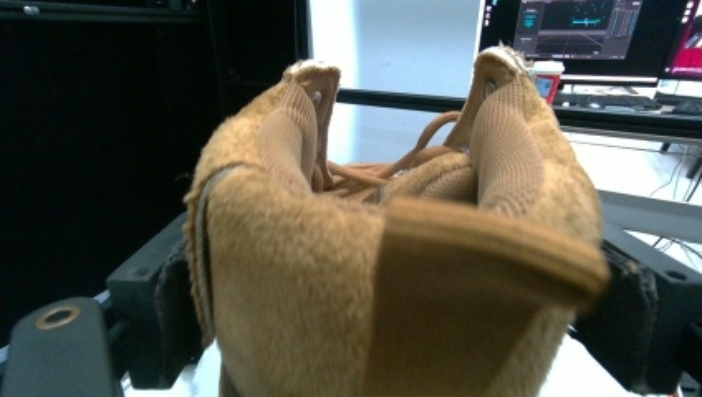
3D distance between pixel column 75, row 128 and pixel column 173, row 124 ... 0.32 m
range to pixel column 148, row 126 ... 1.18 m
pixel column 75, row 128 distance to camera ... 0.98 m
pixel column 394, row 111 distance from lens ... 1.61 m
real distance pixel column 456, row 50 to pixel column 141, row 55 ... 1.11 m
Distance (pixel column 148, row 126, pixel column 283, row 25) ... 0.56 m
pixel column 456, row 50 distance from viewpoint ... 1.41 m
